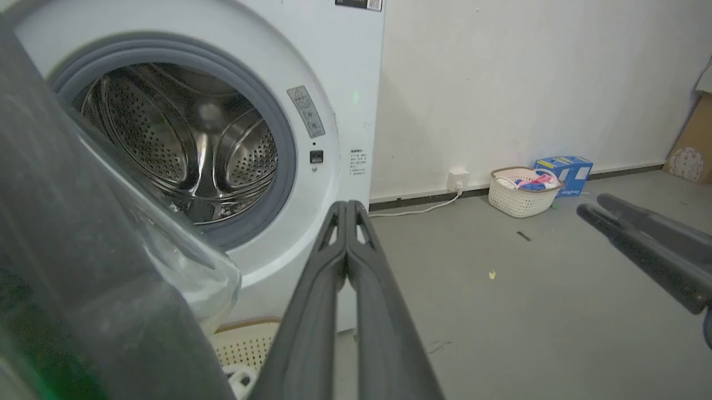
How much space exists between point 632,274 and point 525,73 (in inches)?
33.93

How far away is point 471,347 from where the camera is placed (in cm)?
67.3

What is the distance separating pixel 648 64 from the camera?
4.108ft

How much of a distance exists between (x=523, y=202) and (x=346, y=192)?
104.4 centimetres

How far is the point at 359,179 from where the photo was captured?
1.547 feet

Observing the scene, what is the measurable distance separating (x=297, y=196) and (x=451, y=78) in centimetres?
85.9

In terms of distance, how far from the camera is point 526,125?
4.083 ft

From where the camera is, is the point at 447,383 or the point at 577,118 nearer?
the point at 447,383

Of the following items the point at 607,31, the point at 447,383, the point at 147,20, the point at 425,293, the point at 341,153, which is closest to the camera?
the point at 147,20

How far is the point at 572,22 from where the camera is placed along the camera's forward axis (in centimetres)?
104.4

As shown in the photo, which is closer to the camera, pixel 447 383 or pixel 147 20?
pixel 147 20

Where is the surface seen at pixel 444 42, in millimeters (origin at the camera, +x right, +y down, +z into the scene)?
(325, -543, 954)

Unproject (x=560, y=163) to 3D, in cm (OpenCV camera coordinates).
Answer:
(102.3, -15.1, 131.1)

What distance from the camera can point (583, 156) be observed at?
145.5 centimetres

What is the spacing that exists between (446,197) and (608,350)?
77.8 cm

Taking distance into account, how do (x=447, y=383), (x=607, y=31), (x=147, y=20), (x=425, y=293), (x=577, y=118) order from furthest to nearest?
1. (x=577, y=118)
2. (x=607, y=31)
3. (x=425, y=293)
4. (x=447, y=383)
5. (x=147, y=20)

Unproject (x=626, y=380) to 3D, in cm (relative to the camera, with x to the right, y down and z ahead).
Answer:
(65.4, 44.9, 59.8)

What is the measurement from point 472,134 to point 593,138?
794 millimetres

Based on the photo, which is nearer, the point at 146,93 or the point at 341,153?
the point at 341,153

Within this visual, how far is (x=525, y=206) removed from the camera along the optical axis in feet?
3.908

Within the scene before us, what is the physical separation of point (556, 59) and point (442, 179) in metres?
0.694

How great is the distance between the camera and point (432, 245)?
3.345ft

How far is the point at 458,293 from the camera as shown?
82.3 cm
